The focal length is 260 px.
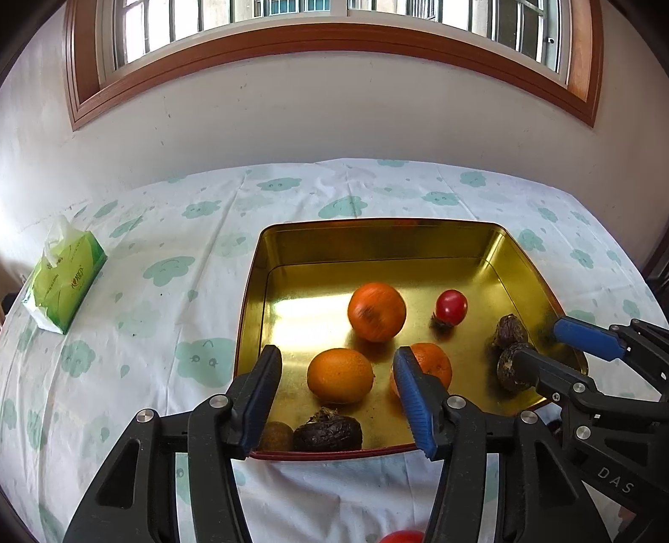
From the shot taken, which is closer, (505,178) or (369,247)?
(369,247)

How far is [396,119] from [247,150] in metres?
0.34

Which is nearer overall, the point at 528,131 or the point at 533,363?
the point at 533,363

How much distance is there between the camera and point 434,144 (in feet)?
1.75

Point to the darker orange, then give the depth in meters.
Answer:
[433,363], 0.142 meters

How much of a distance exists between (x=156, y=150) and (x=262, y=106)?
0.30 metres

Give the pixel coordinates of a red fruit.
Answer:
(401,539)

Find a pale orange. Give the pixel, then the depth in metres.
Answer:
[340, 376], 0.141 metres

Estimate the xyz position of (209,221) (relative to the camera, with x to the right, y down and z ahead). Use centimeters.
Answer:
(-16.7, -6.9, 31.7)

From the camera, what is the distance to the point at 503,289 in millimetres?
231

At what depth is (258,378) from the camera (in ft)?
0.29

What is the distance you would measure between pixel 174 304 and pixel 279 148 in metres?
0.45

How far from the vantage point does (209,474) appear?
43 millimetres

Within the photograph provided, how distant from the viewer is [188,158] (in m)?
0.53

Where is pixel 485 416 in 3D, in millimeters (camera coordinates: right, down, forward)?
(51, 48, 66)

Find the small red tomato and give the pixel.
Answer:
(452, 307)

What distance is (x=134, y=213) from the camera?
0.35 meters

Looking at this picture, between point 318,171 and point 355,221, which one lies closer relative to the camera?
point 355,221

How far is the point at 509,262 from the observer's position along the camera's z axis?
220 millimetres

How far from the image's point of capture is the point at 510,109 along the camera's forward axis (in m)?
0.45

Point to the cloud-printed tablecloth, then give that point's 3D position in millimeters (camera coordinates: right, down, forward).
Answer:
(165,234), at (-231, -53, 301)

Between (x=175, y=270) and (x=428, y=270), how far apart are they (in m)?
0.27
